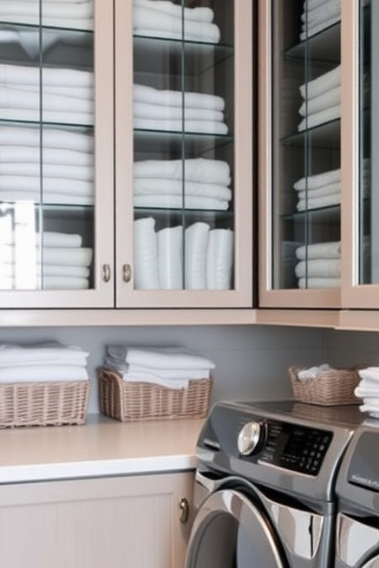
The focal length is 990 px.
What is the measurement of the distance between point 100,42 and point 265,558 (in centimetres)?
154

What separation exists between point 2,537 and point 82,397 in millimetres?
655

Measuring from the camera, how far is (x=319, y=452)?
6.20ft

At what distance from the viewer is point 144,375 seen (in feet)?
10.0

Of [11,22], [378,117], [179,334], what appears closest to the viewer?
[378,117]

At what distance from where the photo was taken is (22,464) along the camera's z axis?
2415 millimetres

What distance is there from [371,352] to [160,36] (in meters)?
1.15

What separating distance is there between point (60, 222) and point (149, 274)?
0.29 meters

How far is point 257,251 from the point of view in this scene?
9.74ft

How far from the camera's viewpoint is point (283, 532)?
75.8 inches

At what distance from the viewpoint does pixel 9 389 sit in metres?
2.91

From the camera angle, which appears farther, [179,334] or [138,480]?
[179,334]

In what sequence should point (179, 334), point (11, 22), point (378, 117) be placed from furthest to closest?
point (179, 334) > point (11, 22) > point (378, 117)

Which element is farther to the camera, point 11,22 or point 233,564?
point 11,22

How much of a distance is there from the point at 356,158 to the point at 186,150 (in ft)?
2.52

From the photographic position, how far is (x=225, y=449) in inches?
88.8

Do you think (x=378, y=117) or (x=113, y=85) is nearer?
(x=378, y=117)

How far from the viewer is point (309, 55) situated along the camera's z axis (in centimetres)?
266

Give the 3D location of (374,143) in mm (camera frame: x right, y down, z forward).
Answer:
(410, -310, 2207)

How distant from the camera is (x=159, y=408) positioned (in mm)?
3085

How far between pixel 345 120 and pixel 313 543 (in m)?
0.99

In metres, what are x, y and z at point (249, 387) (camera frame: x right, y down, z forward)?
(0.21, 0.36, 3.41)

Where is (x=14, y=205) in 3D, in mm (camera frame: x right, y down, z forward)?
(-471, -208, 2737)
